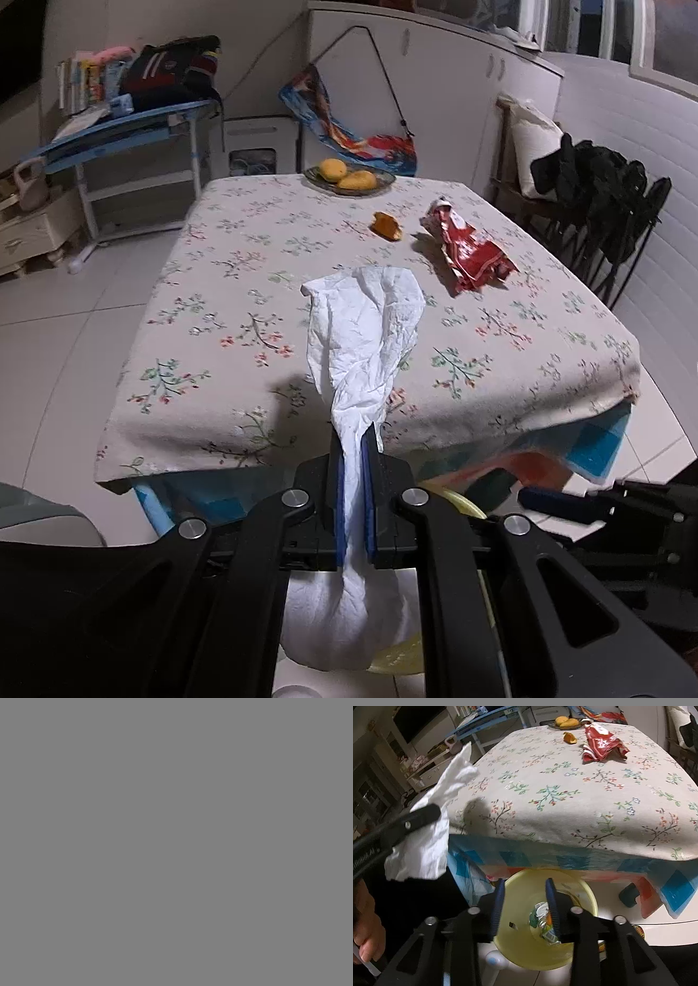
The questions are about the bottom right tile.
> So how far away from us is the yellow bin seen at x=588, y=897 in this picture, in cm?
25.1 cm
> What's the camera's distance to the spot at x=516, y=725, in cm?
114.4 cm
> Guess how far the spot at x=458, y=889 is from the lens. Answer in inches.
12.2 in
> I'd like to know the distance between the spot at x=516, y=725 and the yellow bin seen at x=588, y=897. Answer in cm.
163.4 cm
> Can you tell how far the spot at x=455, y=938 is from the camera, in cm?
5.4 cm
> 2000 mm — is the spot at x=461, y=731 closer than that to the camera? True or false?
True
